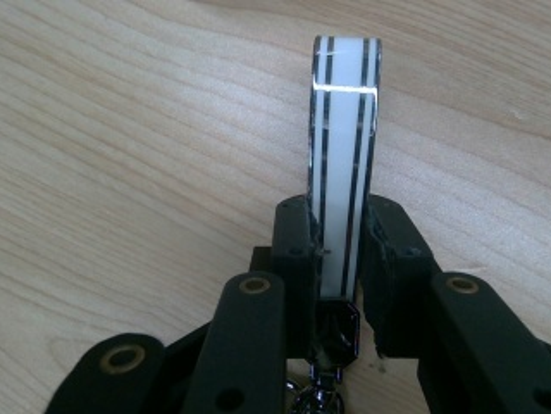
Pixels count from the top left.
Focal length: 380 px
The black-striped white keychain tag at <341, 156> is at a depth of 0.084 meters.
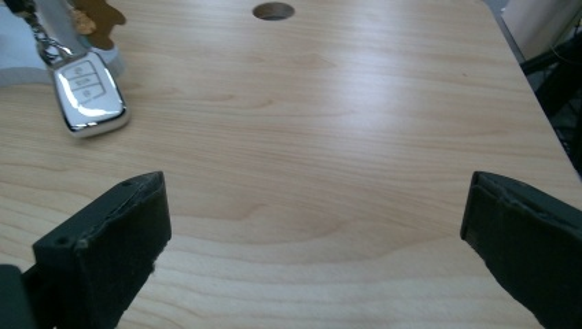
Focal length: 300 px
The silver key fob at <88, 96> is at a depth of 0.211 meters.
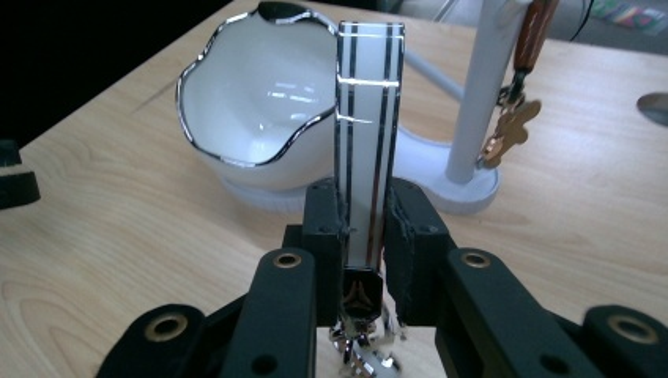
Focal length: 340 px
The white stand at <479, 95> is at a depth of 0.195 meters.
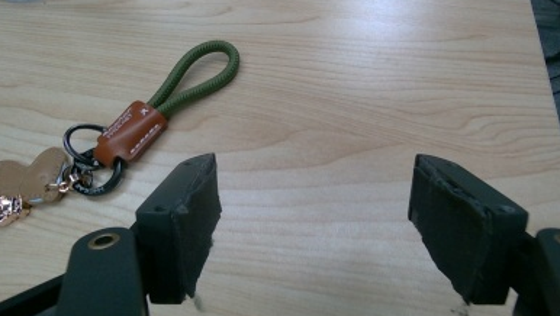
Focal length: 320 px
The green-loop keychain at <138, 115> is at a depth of 0.177 meters.
